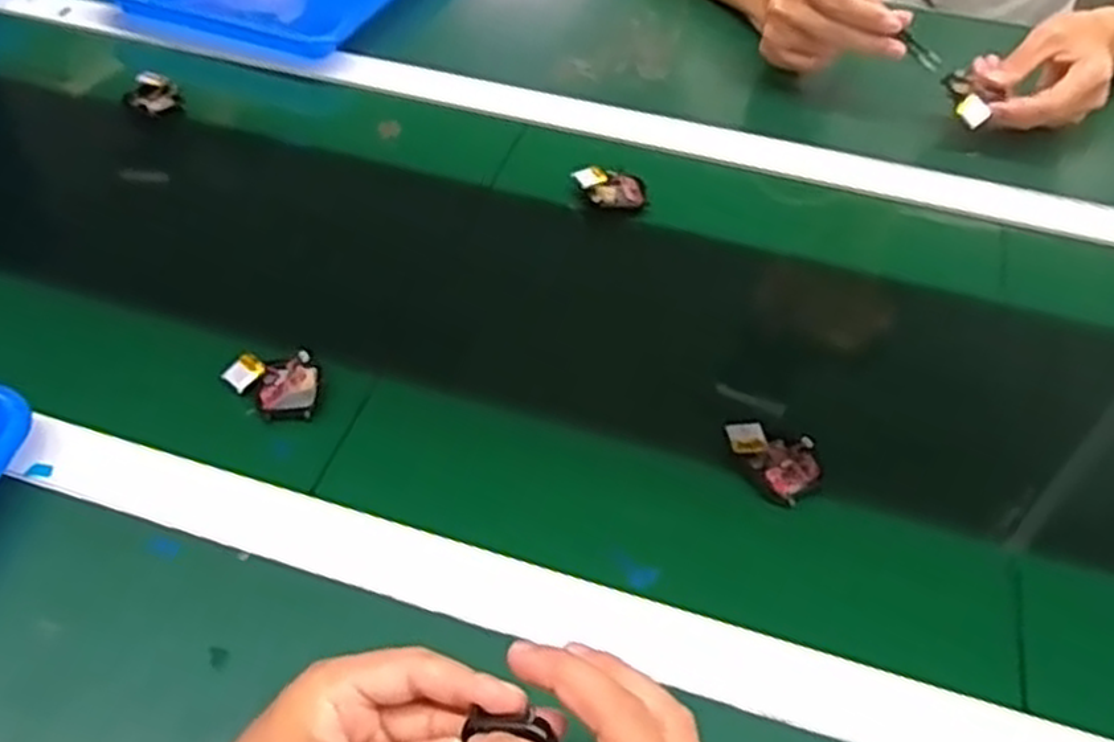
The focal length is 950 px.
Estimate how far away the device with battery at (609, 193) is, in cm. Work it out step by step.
Edges: (572, 183), (648, 198)
Real size ≈ 5.8 cm
Size in the image = sqrt((648 - 572)^2 + (198 - 183)^2) = 77 px
Depth = focal length * real size / size in the image = 950 * 5.8 / 77 = 71.6 cm
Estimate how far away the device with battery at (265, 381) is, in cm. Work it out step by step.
Edges: (222, 382), (322, 382)
Real size ≈ 5.9 cm
Size in the image = 322 - 222 = 100 px
Depth = focal length * real size / size in the image = 950 * 5.9 / 100 = 56.0 cm
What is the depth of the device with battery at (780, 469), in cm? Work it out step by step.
Edges: (731, 454), (817, 454)
Real size ≈ 4.9 cm
Size in the image = 817 - 731 = 86 px
Depth = focal length * real size / size in the image = 950 * 4.9 / 86 = 54.1 cm
